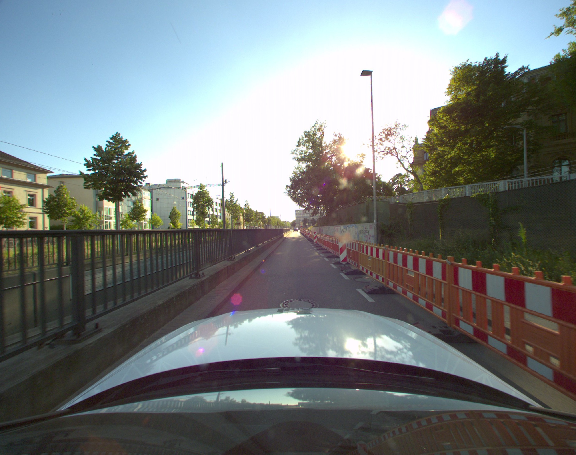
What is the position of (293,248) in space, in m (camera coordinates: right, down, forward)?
(0.07, 1.76, 16.82)

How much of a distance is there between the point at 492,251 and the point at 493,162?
1681 cm

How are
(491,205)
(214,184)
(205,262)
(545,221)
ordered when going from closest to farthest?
1. (205,262)
2. (545,221)
3. (491,205)
4. (214,184)

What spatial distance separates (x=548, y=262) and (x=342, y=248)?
5157 mm

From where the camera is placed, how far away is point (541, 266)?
4.68 m

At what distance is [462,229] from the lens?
808 cm

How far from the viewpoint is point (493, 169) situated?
18338 millimetres

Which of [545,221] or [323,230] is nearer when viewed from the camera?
[545,221]

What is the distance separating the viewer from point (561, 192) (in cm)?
504

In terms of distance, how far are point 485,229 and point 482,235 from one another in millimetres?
237

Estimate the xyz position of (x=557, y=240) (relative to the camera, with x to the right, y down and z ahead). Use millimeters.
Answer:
(6369, 326, 5168)

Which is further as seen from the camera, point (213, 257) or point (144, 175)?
point (144, 175)

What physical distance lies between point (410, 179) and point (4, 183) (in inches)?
2241

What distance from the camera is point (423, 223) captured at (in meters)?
10.6

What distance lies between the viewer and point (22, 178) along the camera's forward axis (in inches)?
1305

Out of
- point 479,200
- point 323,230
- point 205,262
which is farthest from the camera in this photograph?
point 323,230

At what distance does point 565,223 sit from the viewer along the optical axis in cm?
500

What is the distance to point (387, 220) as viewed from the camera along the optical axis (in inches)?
581

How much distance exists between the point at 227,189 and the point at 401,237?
21.3 m

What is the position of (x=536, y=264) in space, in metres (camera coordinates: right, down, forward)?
(5.26, 0.82, 4.64)

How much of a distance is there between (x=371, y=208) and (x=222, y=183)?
720 inches

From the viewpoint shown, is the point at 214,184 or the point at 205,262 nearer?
the point at 205,262

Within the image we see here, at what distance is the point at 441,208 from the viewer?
30.1ft
